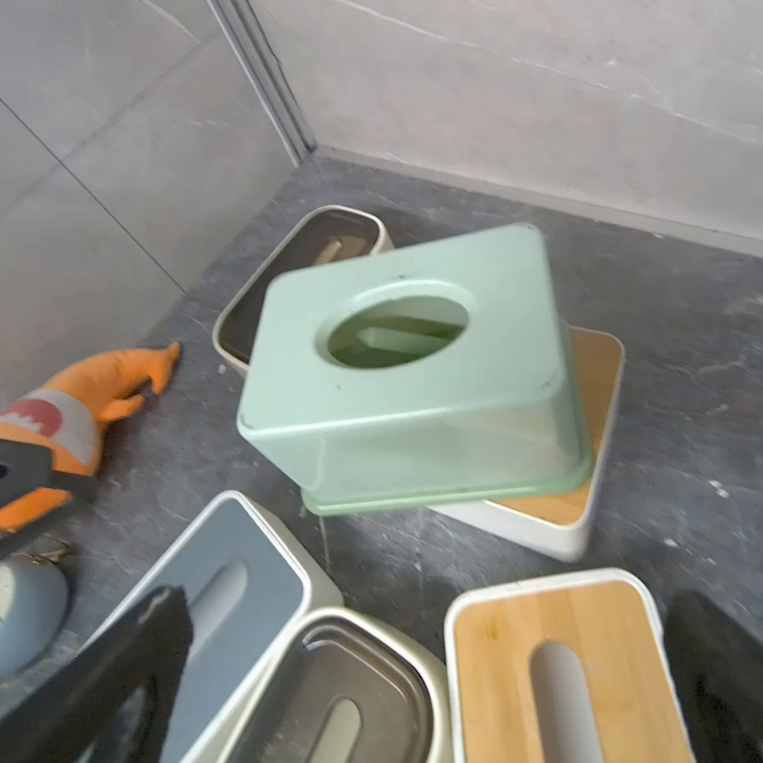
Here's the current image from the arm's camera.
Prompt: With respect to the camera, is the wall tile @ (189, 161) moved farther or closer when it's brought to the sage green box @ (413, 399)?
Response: closer

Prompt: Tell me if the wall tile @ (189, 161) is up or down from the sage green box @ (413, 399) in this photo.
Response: up

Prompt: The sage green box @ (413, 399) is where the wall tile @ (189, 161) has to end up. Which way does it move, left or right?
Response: right

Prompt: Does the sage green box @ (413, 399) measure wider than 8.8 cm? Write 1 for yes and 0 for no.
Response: 1

